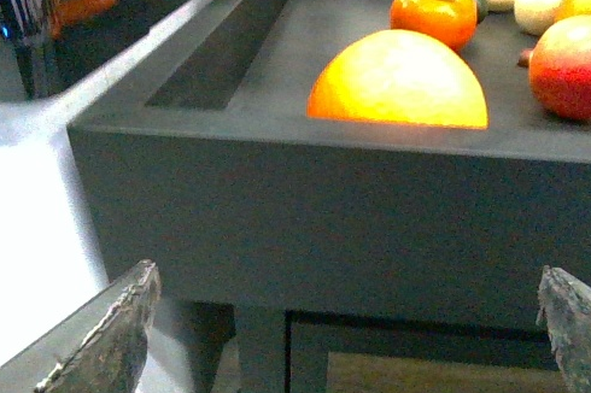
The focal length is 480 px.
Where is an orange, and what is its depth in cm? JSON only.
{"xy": [396, 75], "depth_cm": 23.2}
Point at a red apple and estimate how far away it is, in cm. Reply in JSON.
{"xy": [589, 63], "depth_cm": 32.0}
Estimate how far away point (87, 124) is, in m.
0.196
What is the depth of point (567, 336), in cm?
9.0
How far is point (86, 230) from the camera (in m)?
0.228
